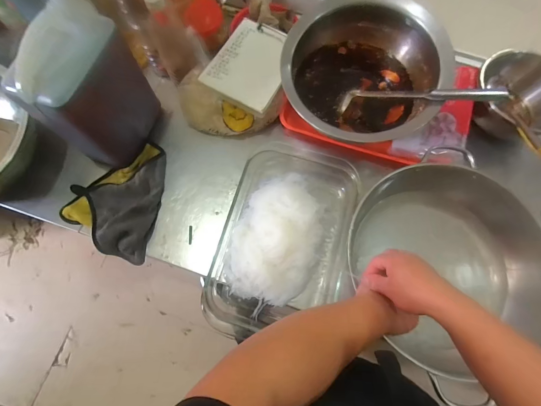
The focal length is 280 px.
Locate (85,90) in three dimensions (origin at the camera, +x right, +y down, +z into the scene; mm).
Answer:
(-301, -184, 459)

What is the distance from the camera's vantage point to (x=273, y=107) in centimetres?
63.4

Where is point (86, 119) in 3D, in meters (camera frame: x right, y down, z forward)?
(-0.311, -0.141, 0.475)

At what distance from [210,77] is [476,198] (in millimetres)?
594

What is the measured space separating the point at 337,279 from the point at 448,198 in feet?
0.91

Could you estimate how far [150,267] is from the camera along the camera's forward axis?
4.317ft

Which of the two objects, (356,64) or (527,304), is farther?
(356,64)

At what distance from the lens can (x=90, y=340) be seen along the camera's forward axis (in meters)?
1.26

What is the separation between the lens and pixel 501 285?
551 millimetres

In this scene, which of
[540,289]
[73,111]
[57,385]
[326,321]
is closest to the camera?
[326,321]

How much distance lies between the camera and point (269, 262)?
0.52m

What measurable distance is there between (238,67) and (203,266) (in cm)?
43.5

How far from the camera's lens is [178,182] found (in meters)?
0.63

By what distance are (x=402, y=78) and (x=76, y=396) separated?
1.66 m

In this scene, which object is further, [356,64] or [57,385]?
[57,385]

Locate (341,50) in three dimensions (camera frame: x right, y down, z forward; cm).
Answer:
(16.3, -34.7, 63.9)

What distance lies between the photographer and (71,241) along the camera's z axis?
134.5 cm

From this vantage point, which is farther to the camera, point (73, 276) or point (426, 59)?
point (73, 276)

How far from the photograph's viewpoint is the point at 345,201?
606 mm

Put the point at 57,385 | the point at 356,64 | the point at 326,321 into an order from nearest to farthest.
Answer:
the point at 326,321, the point at 356,64, the point at 57,385

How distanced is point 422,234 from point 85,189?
72.4 centimetres

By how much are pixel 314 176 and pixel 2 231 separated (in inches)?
66.23

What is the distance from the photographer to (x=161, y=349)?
49.92 inches
